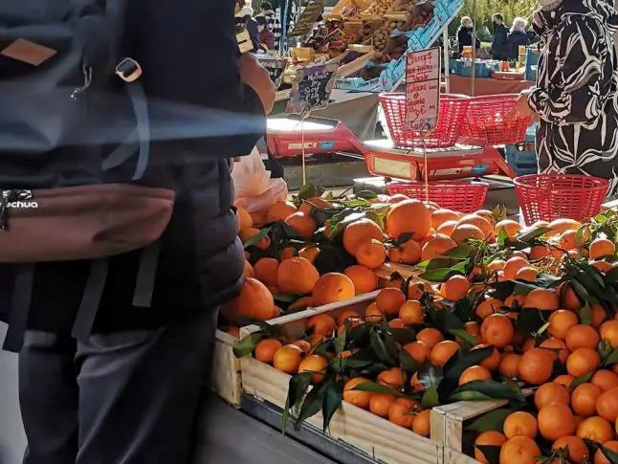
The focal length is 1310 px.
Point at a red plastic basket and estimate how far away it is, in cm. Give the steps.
Location: (446, 194)
Endpoints: (388, 188), (486, 198)
Span in pixels = √((486 − 388)² + (198 − 188)²) = 99 px
Physical span ≈ 28.0 cm
Depth = focal length × physical span ÷ span in pixels = 1310 × 28.0 ÷ 99 = 370.5 cm
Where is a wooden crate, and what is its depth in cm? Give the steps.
Location: (360, 419)
Endpoints: (242, 331), (442, 454)
Span in pixels = √((442 − 242)² + (454 − 331)²) = 235 px
Physical span ≈ 36.4 cm
Depth = focal length × physical span ÷ span in pixels = 1310 × 36.4 ÷ 235 = 202.9 cm
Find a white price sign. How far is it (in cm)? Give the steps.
Location: (422, 89)
Endpoints: (419, 131), (424, 50)
Span in pixels = √((424 − 419)² + (131 − 50)²) = 81 px
Physical span ≈ 18.5 cm
Depth = focal length × physical span ÷ span in pixels = 1310 × 18.5 ÷ 81 = 299.2 cm
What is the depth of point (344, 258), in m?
2.603
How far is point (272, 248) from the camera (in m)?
2.602
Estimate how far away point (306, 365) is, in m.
2.146
